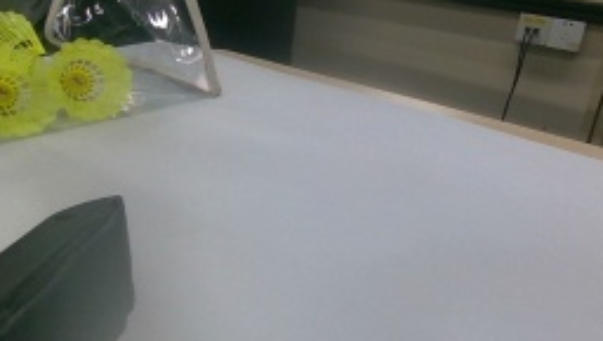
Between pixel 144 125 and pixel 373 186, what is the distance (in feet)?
0.665

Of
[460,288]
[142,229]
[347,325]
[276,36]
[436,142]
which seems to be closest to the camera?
[347,325]

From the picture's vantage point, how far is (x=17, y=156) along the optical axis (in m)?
0.362

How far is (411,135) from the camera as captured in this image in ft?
1.468

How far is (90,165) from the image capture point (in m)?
0.356

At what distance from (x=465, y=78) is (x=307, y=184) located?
125.9cm

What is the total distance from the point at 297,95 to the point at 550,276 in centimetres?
33.2

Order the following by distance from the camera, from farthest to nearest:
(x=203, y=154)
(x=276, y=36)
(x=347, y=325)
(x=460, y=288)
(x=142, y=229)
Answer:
(x=276, y=36) → (x=203, y=154) → (x=142, y=229) → (x=460, y=288) → (x=347, y=325)

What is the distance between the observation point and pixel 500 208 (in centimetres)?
33.2

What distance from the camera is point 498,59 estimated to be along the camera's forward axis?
55.32 inches

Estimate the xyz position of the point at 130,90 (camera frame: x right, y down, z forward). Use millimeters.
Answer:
(-153, -72, 470)

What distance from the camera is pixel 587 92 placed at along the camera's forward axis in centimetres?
128.7

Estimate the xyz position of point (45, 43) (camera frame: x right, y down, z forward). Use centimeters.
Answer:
(-20.0, -10.0, 41.2)

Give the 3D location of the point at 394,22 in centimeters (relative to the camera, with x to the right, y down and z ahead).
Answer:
(28.7, -45.5, 156.8)

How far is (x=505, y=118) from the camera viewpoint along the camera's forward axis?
4.717 ft

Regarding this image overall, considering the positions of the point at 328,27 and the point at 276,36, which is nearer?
the point at 276,36

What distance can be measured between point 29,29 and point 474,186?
1.160 ft

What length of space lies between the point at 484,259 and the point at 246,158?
18.6cm

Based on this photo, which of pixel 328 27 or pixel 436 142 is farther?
pixel 328 27

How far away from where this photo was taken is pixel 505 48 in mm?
1384

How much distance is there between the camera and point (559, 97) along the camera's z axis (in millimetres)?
1334

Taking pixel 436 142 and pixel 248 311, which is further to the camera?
pixel 436 142

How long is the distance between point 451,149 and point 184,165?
0.704 ft
